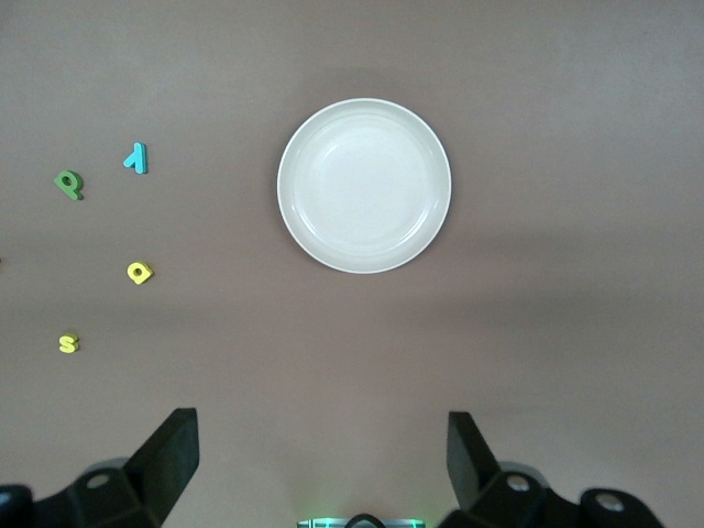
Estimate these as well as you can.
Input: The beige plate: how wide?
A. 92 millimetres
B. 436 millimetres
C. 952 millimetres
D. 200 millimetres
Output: D
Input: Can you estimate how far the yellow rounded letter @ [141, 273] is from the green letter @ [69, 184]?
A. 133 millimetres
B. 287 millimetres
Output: A
